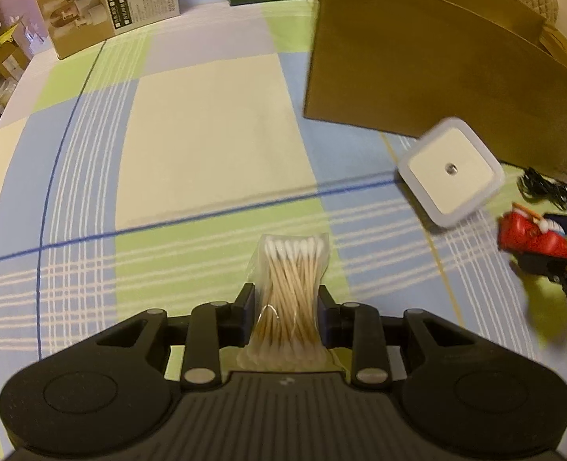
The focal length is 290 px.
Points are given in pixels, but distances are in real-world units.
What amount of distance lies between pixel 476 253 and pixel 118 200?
27.2 centimetres

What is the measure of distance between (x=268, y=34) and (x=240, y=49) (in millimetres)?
47

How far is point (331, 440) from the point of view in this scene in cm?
4.3

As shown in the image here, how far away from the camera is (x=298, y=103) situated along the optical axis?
0.239 m

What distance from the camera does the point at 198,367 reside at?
0.211 ft

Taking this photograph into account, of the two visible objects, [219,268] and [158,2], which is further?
[158,2]

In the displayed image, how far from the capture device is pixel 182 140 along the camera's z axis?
0.215m

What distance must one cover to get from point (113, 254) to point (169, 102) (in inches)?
5.67

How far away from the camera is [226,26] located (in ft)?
0.958

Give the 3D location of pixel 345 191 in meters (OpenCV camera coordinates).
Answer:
(0.044, -0.028, 0.205)

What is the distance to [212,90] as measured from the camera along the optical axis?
240mm

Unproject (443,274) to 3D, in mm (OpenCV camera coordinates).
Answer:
(112, 32, 183)

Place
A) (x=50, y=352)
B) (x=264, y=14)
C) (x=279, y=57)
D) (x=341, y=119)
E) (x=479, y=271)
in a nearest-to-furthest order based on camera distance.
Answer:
(x=50, y=352), (x=479, y=271), (x=341, y=119), (x=279, y=57), (x=264, y=14)

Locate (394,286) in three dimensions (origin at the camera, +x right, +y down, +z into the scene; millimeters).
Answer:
(72, 37, 178)

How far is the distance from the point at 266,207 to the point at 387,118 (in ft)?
0.403

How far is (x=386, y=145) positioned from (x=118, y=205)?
0.215m

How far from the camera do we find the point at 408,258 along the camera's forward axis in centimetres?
18.7

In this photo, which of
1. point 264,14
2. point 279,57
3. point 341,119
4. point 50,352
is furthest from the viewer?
point 264,14

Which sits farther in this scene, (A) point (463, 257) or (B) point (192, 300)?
(A) point (463, 257)

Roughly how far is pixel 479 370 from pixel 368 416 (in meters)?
0.032

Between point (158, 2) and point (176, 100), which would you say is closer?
point (176, 100)

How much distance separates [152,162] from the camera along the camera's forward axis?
206 millimetres

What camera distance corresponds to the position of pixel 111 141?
212 mm
